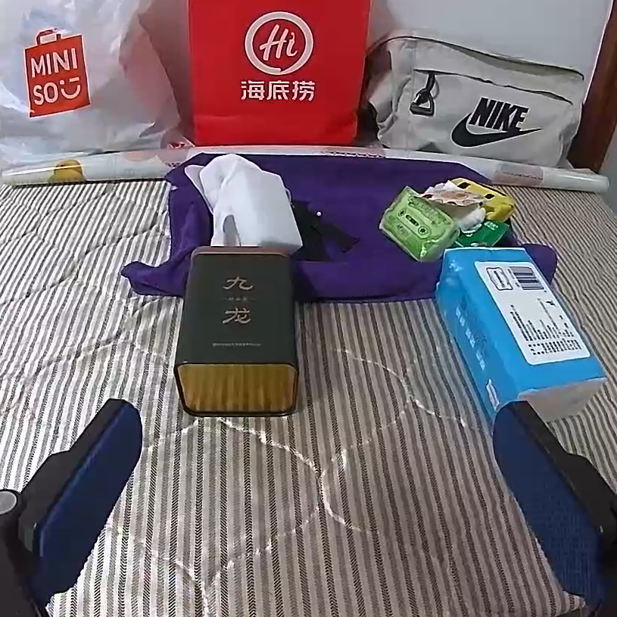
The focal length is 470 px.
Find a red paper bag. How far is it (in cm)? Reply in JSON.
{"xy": [277, 26], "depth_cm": 51.6}
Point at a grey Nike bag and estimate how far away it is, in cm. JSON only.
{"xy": [437, 94], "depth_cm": 59.0}
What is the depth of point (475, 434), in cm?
32.5
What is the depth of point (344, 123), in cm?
61.6
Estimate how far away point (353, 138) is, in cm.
63.5
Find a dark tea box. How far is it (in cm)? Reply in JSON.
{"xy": [235, 357], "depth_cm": 28.6}
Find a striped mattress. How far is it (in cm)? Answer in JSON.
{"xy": [356, 528], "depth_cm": 26.8}
